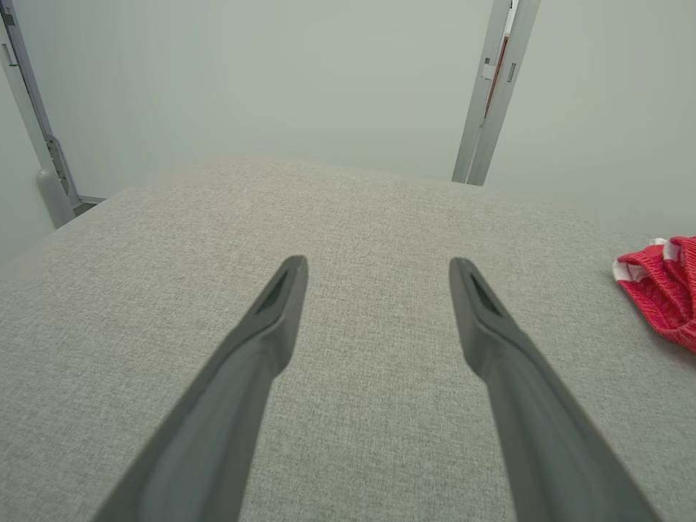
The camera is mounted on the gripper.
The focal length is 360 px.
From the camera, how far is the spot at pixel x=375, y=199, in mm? 398 millimeters
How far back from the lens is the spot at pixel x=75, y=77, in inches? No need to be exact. 31 inches
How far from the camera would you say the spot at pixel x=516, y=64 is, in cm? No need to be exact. 65 centimeters
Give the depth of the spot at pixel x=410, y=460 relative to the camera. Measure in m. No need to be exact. 0.18 meters
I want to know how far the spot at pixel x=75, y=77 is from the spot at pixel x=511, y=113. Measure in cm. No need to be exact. 96 centimeters
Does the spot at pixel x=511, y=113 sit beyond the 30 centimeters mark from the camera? yes
